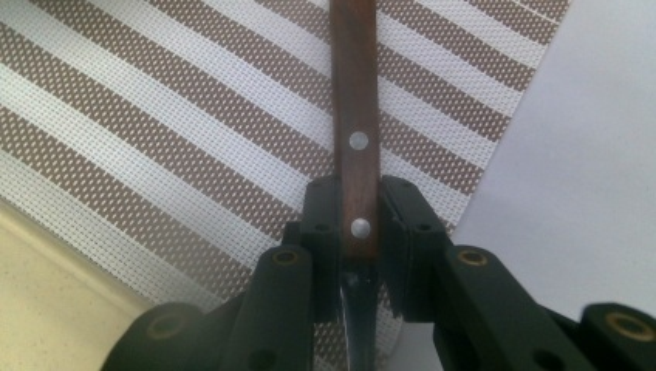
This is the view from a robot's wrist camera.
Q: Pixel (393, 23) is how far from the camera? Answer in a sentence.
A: It's 122 mm away.
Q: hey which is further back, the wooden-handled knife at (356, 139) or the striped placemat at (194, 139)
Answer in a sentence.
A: The striped placemat is the farther one.
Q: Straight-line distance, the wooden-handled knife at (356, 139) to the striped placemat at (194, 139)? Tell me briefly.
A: Looks like 55 mm.
